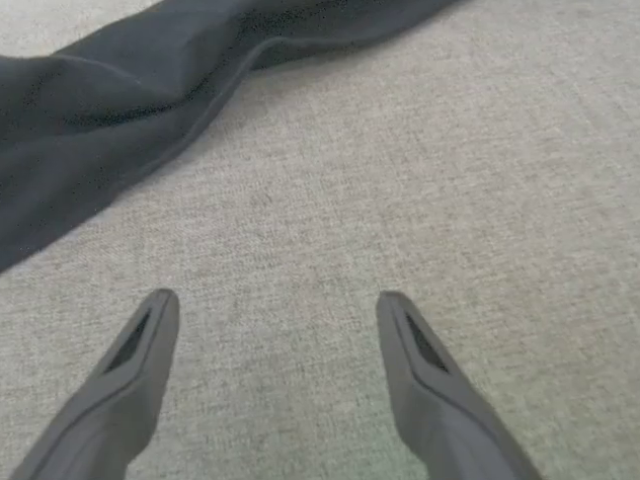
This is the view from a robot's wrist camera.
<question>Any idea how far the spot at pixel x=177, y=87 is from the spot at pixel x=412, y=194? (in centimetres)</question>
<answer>8.7</answer>
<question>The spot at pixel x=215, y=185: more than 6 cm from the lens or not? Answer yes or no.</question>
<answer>Yes</answer>
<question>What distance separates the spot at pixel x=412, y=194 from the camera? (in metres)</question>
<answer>0.155</answer>
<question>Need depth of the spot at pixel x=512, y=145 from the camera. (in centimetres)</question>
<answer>16.9</answer>
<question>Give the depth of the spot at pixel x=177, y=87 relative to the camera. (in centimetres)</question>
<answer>16.8</answer>
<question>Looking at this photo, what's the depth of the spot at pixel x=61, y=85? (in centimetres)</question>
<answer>14.7</answer>
